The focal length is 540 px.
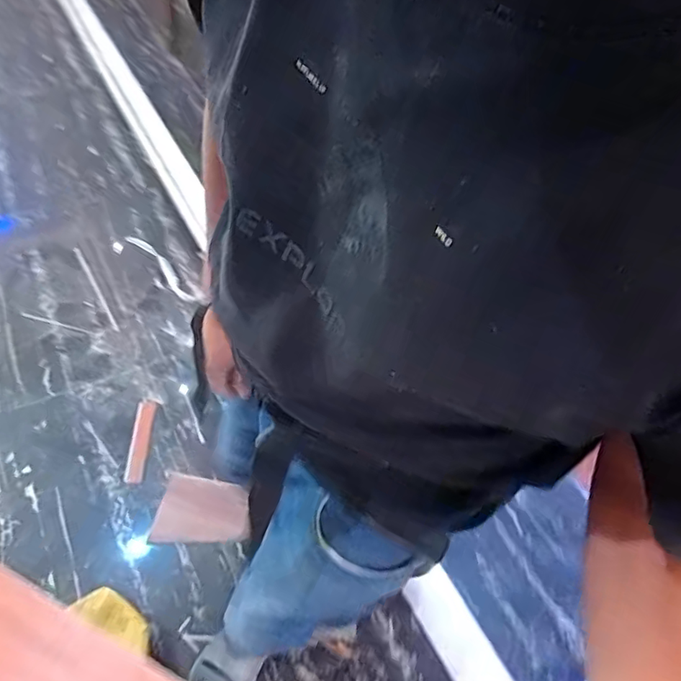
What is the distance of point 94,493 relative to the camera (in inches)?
54.28

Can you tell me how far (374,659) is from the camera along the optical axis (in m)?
1.23

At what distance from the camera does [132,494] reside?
54.92 inches

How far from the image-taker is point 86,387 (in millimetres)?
1561

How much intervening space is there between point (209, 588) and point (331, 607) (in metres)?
0.75

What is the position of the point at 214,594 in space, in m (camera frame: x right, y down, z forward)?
(-0.295, 0.592, 1.269)

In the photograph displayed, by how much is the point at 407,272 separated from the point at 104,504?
1.36 m

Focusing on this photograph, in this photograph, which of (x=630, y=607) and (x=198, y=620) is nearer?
(x=630, y=607)

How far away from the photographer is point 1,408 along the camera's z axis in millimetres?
1488

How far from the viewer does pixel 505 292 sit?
0.22 m

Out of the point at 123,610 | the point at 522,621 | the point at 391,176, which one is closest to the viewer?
the point at 391,176

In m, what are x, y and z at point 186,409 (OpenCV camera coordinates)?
(-0.440, 0.199, 1.559)

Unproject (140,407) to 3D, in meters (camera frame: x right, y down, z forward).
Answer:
(-0.572, 0.193, 1.559)

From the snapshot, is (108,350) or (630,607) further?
(108,350)

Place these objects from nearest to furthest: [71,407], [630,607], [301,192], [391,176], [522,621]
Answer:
[391,176]
[301,192]
[630,607]
[522,621]
[71,407]

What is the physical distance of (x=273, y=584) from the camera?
2.211ft

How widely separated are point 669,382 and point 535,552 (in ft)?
4.71

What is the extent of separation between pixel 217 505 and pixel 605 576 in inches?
45.55

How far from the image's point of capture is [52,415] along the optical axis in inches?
58.69

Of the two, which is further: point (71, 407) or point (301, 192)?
point (71, 407)

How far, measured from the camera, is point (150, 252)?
1.96 meters

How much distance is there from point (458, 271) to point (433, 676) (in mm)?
1298

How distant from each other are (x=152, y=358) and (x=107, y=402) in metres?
0.19
